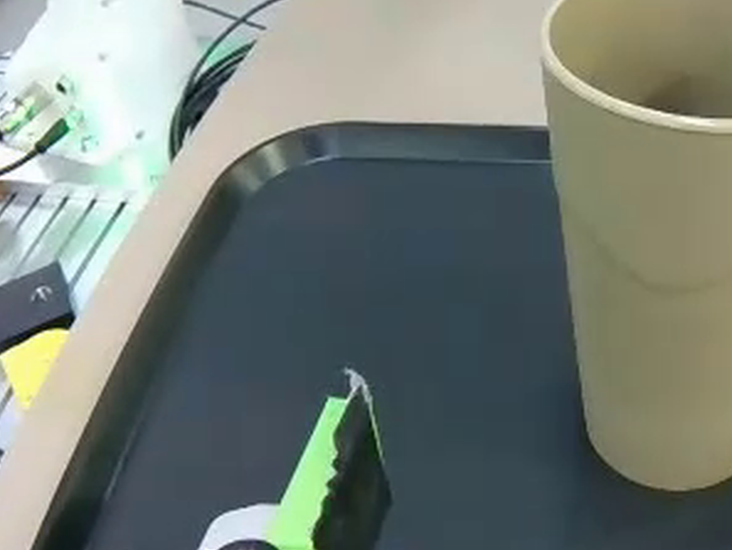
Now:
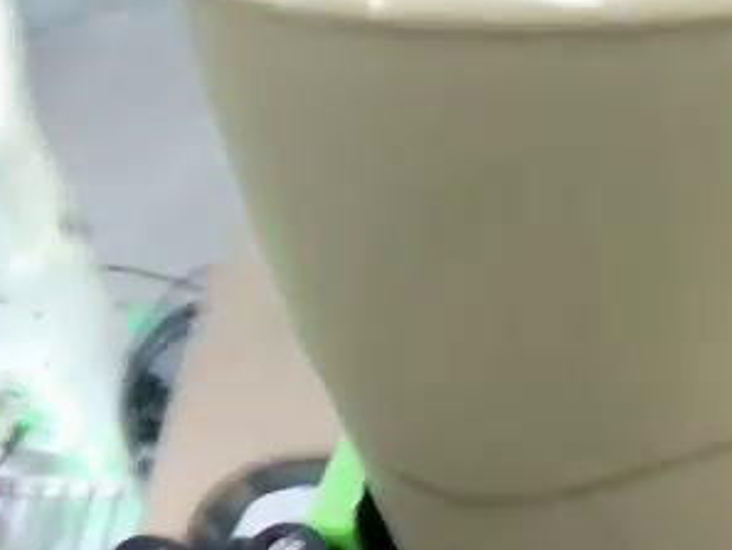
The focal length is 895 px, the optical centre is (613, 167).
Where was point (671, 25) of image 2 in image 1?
moved
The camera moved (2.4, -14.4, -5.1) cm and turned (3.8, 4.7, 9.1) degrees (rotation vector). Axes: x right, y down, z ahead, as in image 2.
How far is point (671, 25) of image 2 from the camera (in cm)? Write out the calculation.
Match in image 1: it moved, so can't triangulate
Depth ≈ 4.9 cm
